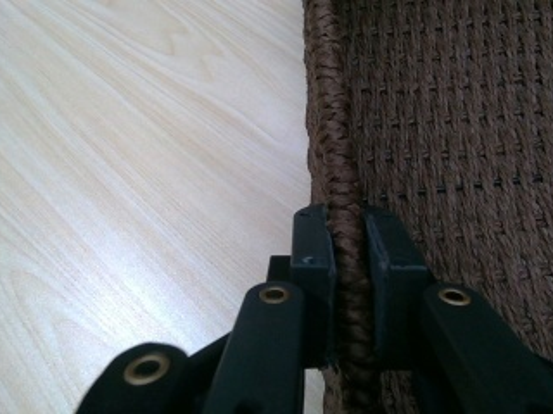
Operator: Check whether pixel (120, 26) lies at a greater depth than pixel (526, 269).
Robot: Yes.
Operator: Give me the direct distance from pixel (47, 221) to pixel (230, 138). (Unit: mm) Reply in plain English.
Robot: About 119mm, straight-line.
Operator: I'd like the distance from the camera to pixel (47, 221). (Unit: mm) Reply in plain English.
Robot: Approximately 233mm.
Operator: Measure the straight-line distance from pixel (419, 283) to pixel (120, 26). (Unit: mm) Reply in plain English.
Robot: Best guess: 312mm.
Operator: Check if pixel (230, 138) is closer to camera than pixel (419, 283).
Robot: No.
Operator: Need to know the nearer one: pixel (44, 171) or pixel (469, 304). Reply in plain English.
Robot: That's pixel (469, 304).
